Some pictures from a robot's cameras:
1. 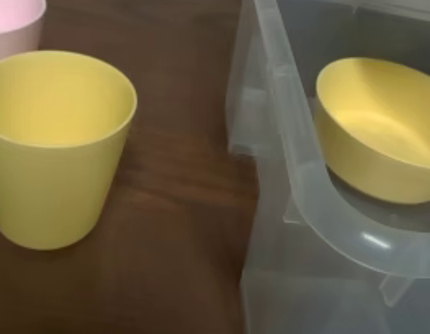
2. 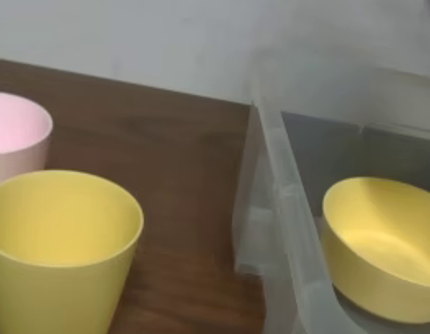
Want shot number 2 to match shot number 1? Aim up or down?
down
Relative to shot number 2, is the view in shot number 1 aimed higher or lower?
lower
